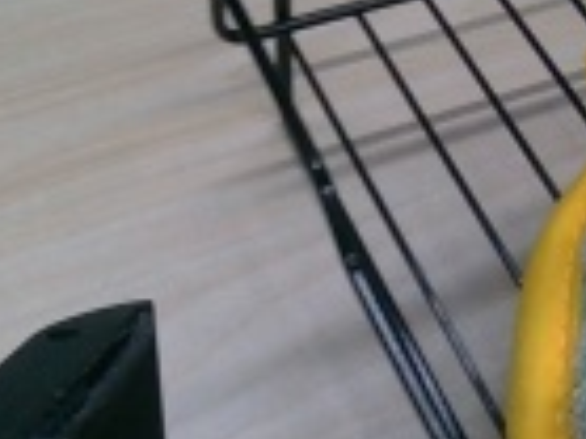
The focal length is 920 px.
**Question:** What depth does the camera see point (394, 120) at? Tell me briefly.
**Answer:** Looks like 0.25 m.

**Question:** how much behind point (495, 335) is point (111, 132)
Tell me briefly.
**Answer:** 0.04 m more distance.

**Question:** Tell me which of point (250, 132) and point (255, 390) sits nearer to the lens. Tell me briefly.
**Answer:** Point (255, 390).

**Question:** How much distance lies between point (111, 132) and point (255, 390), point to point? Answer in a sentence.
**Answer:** That's roughly 0.08 m.

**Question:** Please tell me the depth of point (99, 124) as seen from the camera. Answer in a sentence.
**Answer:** It's 0.25 m away.

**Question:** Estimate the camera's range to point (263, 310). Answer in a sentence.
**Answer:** The depth is 0.22 m.

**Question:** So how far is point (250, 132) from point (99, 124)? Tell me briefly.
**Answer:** About 0.04 m.

